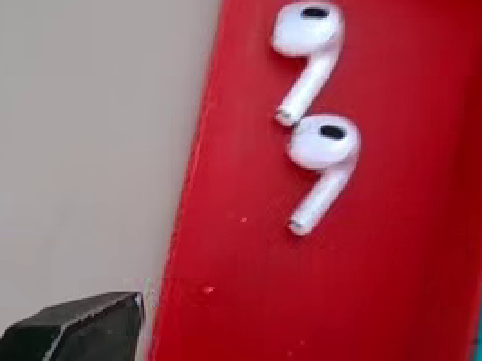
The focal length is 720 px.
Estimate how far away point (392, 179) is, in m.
0.197
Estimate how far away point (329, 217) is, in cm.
19.3
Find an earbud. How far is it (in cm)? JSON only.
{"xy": [311, 26], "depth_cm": 17.7}
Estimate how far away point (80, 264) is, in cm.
18.0
